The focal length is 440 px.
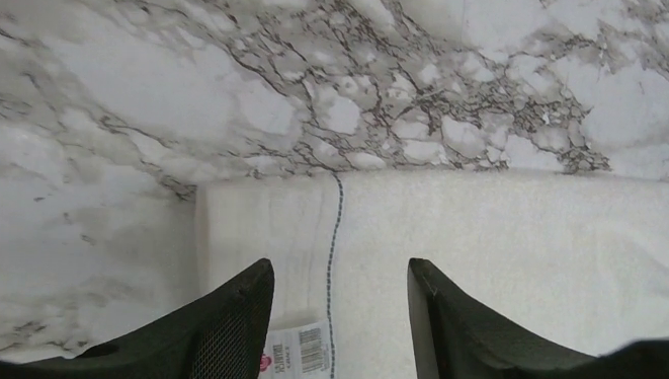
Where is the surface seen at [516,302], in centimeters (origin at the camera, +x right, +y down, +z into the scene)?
(13.7, 8.5, 31.8)

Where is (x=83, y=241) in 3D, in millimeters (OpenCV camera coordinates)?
(-114, 24, 204)

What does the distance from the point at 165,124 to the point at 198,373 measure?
0.166 m

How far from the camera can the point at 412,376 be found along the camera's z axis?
279 mm

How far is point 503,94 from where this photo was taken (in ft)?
1.014

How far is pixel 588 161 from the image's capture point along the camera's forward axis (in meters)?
0.350

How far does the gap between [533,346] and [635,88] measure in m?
0.397

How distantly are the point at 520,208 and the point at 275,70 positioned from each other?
0.202m

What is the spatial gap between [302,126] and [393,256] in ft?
0.321

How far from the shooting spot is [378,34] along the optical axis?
266 mm

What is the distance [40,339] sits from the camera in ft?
0.647

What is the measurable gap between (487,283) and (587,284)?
0.114 metres

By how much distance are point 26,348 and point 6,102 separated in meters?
0.106

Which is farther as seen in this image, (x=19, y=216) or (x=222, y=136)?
(x=222, y=136)

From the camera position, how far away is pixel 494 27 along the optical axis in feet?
0.998

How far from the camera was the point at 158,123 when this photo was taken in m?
0.217

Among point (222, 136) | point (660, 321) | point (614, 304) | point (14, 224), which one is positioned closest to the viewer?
point (14, 224)

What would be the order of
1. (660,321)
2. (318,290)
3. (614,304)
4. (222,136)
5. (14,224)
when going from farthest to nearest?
(660,321), (614,304), (318,290), (222,136), (14,224)

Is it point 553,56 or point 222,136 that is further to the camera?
point 553,56

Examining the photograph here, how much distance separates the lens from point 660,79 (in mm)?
390

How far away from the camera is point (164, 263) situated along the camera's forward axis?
0.218 metres

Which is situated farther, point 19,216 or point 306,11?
point 306,11

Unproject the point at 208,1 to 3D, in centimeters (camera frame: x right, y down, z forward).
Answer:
(-6.2, -9.3, 22.6)
